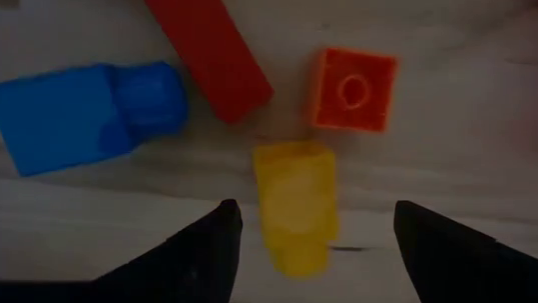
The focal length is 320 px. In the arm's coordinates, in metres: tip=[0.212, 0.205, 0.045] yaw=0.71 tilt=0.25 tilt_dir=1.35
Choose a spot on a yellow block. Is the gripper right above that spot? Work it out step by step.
Yellow block: pixel (294, 205)
Where the gripper would land: (305, 194)
Error right in the picture ≈ -0.004 m
Error up in the picture ≈ -0.005 m
Picture right, in the arm's axes = (cos(yaw), sin(yaw)) = (cos(0.71), sin(0.71)) = (0.758, 0.652)
Picture up, in the arm's axes = (-sin(yaw), cos(yaw)) = (-0.652, 0.758)
Move = error right * picture right + error up * picture up = -0.004 * (0.758, 0.652) + (-0.005) * (-0.652, 0.758) = (0.000, -0.006) m
Goal = tip + move = (0.212, 0.205) + (0.000, -0.006) = (0.212, 0.199) m
Distance to move = sqrt(0.000^2 + (-0.006)^2) = 0.006 m
Lined up (within 0.02 m)? 0.006 < 0.02, so yes
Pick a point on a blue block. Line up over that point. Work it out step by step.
Blue block: pixel (84, 111)
Where the gripper would land: (305, 194)
Error right in the picture ≈ -0.078 m
Error up in the picture ≈ 0.034 m
Picture right, in the arm's axes = (cos(yaw), sin(yaw)) = (cos(0.71), sin(0.71)) = (0.758, 0.652)
Picture up, in the arm's axes = (-sin(yaw), cos(yaw)) = (-0.652, 0.758)
Move = error right * picture right + error up * picture up = -0.078 * (0.758, 0.652) + 0.034 * (-0.652, 0.758) = (-0.081, -0.025) m
Goal = tip + move = (0.212, 0.205) + (-0.081, -0.025) = (0.131, 0.180) m
Distance to move = sqrt((-0.081)^2 + (-0.025)^2) = 0.085 m
Lined up already (within 0.02 m)? 0.085 >= 0.02, so no
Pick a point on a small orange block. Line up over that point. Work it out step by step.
Small orange block: pixel (354, 89)
Where the gripper would land: (305, 194)
Error right in the picture ≈ 0.022 m
Error up in the picture ≈ 0.041 m
Picture right, in the arm's axes = (cos(yaw), sin(yaw)) = (cos(0.71), sin(0.71)) = (0.758, 0.652)
Picture up, in the arm's axes = (-sin(yaw), cos(yaw)) = (-0.652, 0.758)
Move = error right * picture right + error up * picture up = 0.022 * (0.758, 0.652) + 0.041 * (-0.652, 0.758) = (-0.010, 0.045) m
Goal = tip + move = (0.212, 0.205) + (-0.010, 0.045) = (0.202, 0.250) m
Distance to move = sqrt((-0.010)^2 + 0.045^2) = 0.046 m
Lined up already (within 0.02 m)? 0.046 >= 0.02, so no
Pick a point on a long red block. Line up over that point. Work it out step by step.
Long red block: pixel (205, 41)
Where the gripper would land: (305, 194)
Error right in the picture ≈ -0.038 m
Error up in the picture ≈ 0.060 m
Picture right, in the arm's axes = (cos(yaw), sin(yaw)) = (cos(0.71), sin(0.71)) = (0.758, 0.652)
Picture up, in the arm's axes = (-sin(yaw), cos(yaw)) = (-0.652, 0.758)
Move = error right * picture right + error up * picture up = -0.038 * (0.758, 0.652) + 0.060 * (-0.652, 0.758) = (-0.068, 0.021) m
Goal = tip + move = (0.212, 0.205) + (-0.068, 0.021) = (0.144, 0.226) m
Distance to move = sqrt((-0.068)^2 + 0.021^2) = 0.071 m
Lined up already (within 0.02 m)? 0.071 >= 0.02, so no
